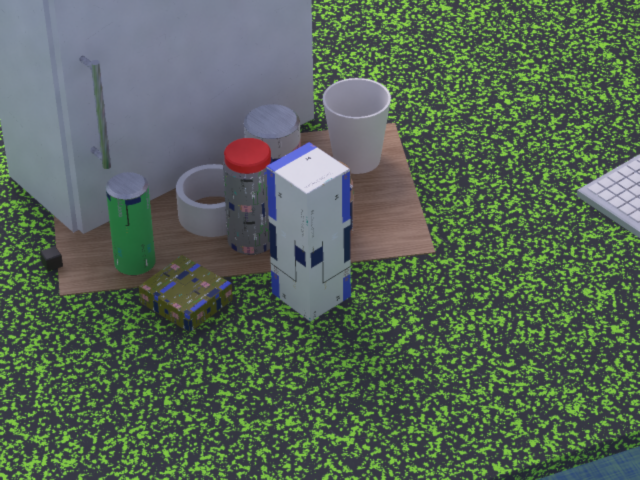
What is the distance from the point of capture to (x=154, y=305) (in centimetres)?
235.5

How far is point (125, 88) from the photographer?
94.15 inches

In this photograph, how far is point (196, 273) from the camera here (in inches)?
93.40

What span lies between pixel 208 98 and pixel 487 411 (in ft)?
1.936

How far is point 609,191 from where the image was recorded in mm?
2512

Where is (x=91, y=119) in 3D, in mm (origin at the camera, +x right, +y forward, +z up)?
(-289, 2380, 152)

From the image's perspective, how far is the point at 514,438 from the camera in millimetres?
2190

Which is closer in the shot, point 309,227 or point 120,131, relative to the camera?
point 309,227

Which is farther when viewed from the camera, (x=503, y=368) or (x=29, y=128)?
(x=29, y=128)

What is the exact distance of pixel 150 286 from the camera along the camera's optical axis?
2.355 m

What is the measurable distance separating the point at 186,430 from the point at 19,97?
51.9 cm

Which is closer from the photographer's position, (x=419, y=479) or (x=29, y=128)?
(x=419, y=479)

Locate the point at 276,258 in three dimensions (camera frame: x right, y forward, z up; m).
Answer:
(-0.054, 2.339, -0.023)

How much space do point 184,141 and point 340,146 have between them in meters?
0.210

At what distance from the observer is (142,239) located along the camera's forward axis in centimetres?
237.7

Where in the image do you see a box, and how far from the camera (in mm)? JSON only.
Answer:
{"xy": [309, 230], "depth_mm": 2253}

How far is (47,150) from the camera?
2434 millimetres

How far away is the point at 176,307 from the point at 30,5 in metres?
0.409
